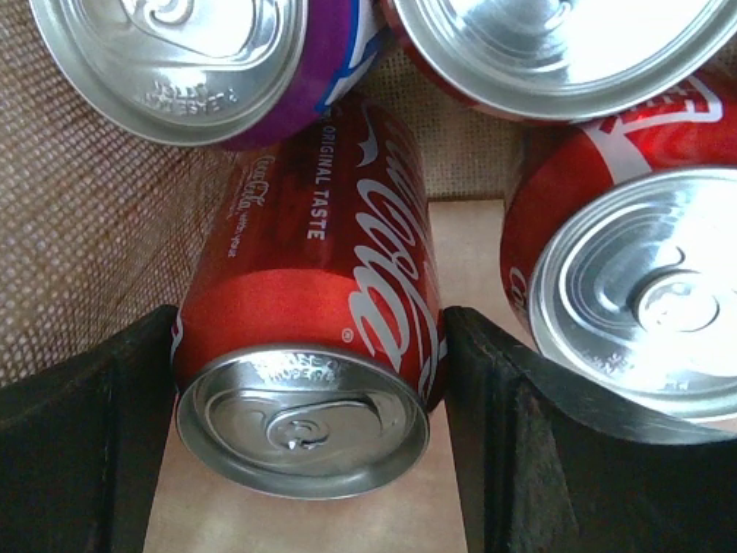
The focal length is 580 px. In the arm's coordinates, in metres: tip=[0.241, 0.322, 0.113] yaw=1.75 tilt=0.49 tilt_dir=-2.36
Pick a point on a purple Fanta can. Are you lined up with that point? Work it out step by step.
Purple Fanta can: pixel (206, 18)
Spot straight below the gripper: (314, 315)
Error right in the image ≈ -0.012 m
Error up in the image ≈ 0.074 m
Image right, in the arm's axes = (cos(yaw), sin(yaw)) = (cos(1.75), sin(1.75)) = (-0.178, 0.984)
Image up, in the arm's axes = (-sin(yaw), cos(yaw)) = (-0.984, -0.178)
Move = error right × image right + error up × image up = -0.012 × (-0.178, 0.984) + 0.074 × (-0.984, -0.178) = (-0.071, -0.025) m
Target = tip + move = (0.241, 0.322) + (-0.071, -0.025) = (0.170, 0.297) m
Length of the move = √((-0.071)² + (-0.025)²) = 0.075 m
Lined up (within 0.02 m)? 0.075 ≥ 0.02, so no
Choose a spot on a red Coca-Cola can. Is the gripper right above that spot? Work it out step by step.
Red Coca-Cola can: pixel (310, 344)
Spot straight below the gripper: (314, 315)
Error right in the image ≈ 0.012 m
Error up in the image ≈ 0.021 m (measured parallel to the ground, though from here the point appears below the landing spot)
Image right, in the arm's axes = (cos(yaw), sin(yaw)) = (cos(1.75), sin(1.75)) = (-0.178, 0.984)
Image up, in the arm's axes = (-sin(yaw), cos(yaw)) = (-0.984, -0.178)
Move = error right × image right + error up × image up = 0.012 × (-0.178, 0.984) + 0.021 × (-0.984, -0.178) = (-0.023, 0.008) m
Target = tip + move = (0.241, 0.322) + (-0.023, 0.008) = (0.218, 0.330) m
Length of the move = √((-0.023)² + 0.008²) = 0.024 m
Lined up (within 0.02 m)? 0.024 ≥ 0.02, so no
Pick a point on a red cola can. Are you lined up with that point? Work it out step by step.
Red cola can: pixel (658, 237)
Spot straight below the gripper: (314, 315)
Error right in the image ≈ 0.068 m
Error up in the image ≈ 0.043 m
Image right, in the arm's axes = (cos(yaw), sin(yaw)) = (cos(1.75), sin(1.75)) = (-0.178, 0.984)
Image up, in the arm's axes = (-sin(yaw), cos(yaw)) = (-0.984, -0.178)
Move = error right × image right + error up × image up = 0.068 × (-0.178, 0.984) + 0.043 × (-0.984, -0.178) = (-0.054, 0.059) m
Target = tip + move = (0.241, 0.322) + (-0.054, 0.059) = (0.187, 0.381) m
Length of the move = √((-0.054)² + 0.059²) = 0.080 m
Lined up (within 0.02 m)? 0.080 ≥ 0.02, so no
